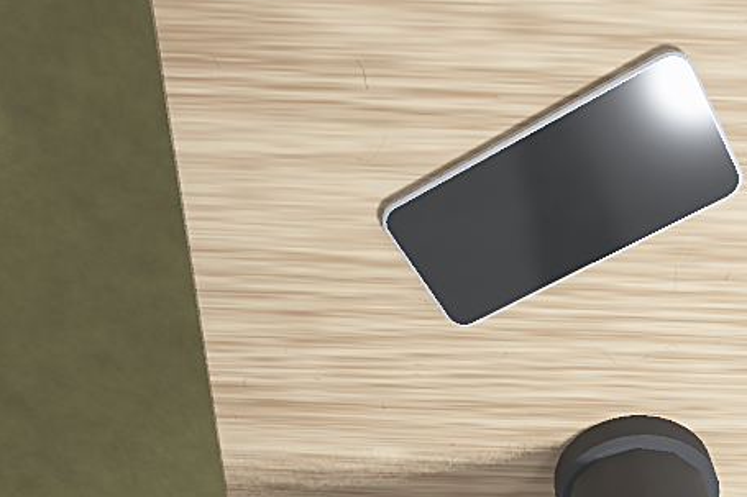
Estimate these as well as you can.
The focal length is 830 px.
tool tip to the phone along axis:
0.28 m
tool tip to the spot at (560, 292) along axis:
0.29 m
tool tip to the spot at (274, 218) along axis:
0.29 m
